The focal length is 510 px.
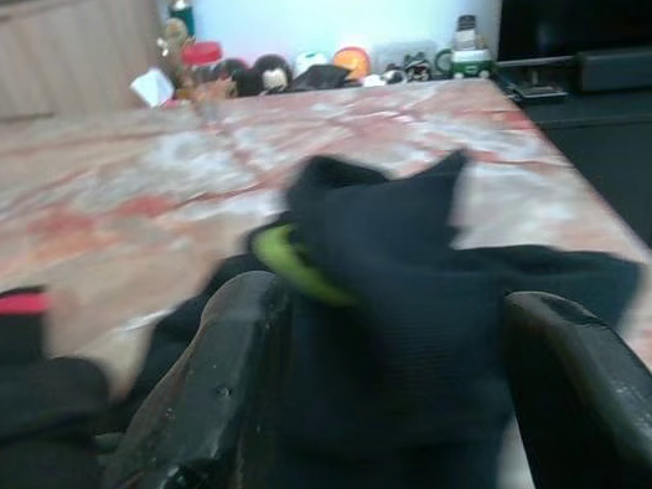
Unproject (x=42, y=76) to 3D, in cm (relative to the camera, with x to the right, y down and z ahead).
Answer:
(-46.5, -27.6, 84.4)

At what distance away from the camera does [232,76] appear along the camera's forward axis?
48.85 inches

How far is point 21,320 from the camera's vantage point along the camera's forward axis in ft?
0.943

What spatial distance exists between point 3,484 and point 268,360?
166mm

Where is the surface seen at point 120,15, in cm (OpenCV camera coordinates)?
(-43.0, -48.1, 107.4)

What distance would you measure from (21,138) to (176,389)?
83.9 centimetres

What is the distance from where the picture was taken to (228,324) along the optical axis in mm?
74

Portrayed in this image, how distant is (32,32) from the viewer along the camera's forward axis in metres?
0.828

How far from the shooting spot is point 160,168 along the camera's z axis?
0.568 m

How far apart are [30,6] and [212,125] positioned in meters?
0.422

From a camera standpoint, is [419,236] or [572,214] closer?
[419,236]

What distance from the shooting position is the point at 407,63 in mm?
1299

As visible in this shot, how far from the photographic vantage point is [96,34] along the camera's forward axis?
0.973 metres

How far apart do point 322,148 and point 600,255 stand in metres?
0.337

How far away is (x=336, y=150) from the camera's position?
0.553m

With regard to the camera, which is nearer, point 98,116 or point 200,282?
point 200,282

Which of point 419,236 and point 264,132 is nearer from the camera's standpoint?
point 419,236
